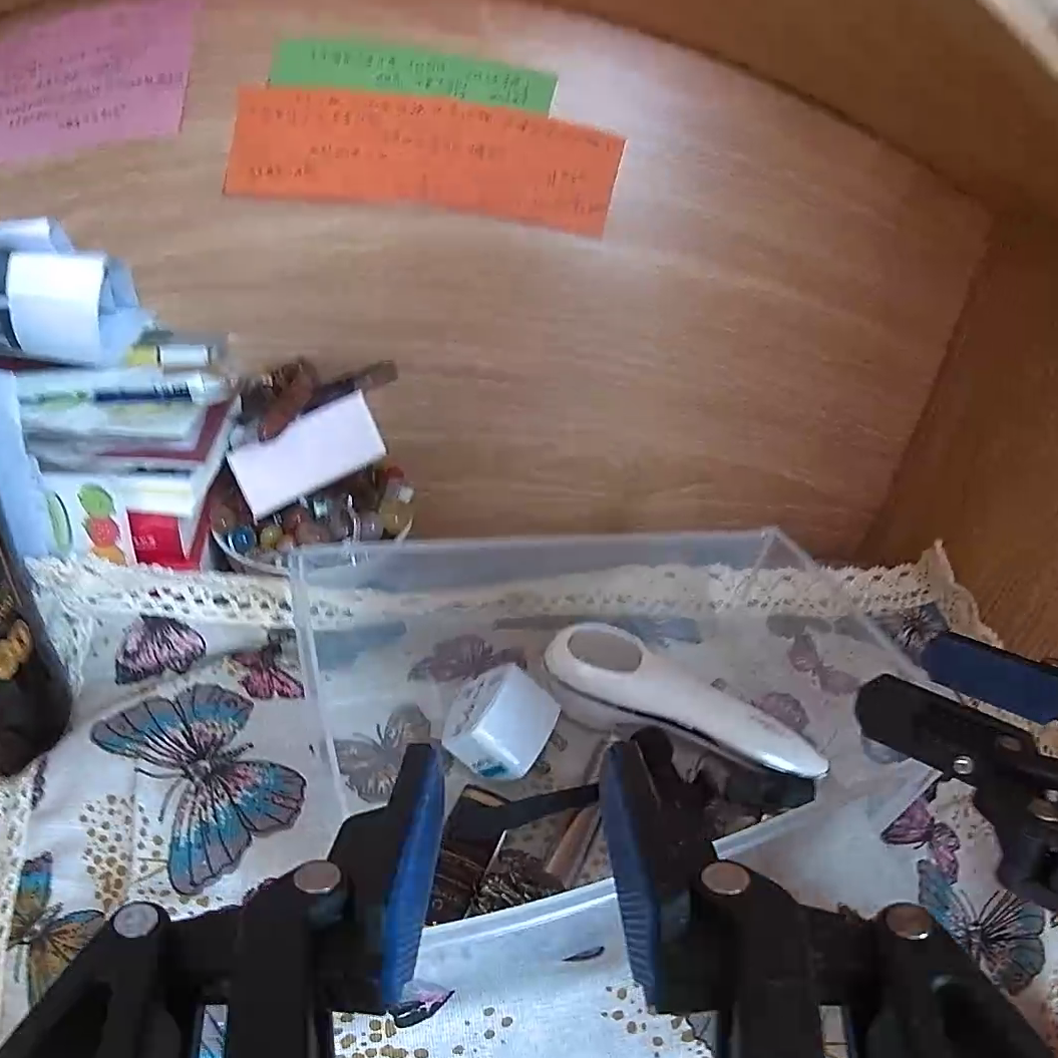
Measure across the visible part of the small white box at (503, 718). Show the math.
Real span: about 4.3 cm
Edges: (467, 769), (533, 678)
Span in the image = sqrt((533 - 467)^2 + (769 - 678)^2) = 112 px
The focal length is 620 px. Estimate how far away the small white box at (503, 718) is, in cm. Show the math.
Distance from the camera = focal length * real span / span in the image = 620 * 4.3 / 112 = 23.8 cm
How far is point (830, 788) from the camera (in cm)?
27.3
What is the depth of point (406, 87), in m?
0.220
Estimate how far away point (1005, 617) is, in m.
0.352
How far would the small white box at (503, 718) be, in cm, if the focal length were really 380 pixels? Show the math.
Distance from the camera = focal length * real span / span in the image = 380 * 4.3 / 112 = 14.6 cm
